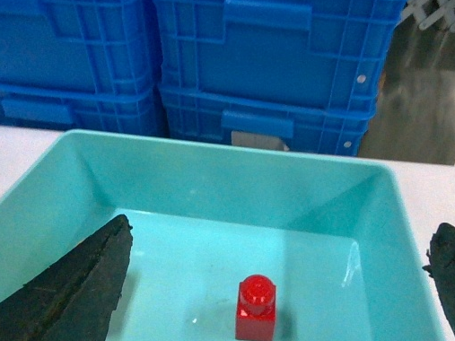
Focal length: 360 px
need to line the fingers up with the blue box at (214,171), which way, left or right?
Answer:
left
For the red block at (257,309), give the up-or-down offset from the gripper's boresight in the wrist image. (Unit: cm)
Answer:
down: 17.2
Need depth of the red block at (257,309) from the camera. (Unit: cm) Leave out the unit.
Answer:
27.2
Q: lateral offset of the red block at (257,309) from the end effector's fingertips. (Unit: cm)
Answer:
left: 0.4
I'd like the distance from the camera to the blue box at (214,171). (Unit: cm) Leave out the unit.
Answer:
35.8
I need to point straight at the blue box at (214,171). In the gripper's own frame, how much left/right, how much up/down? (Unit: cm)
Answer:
left: 4.5, down: 13.0
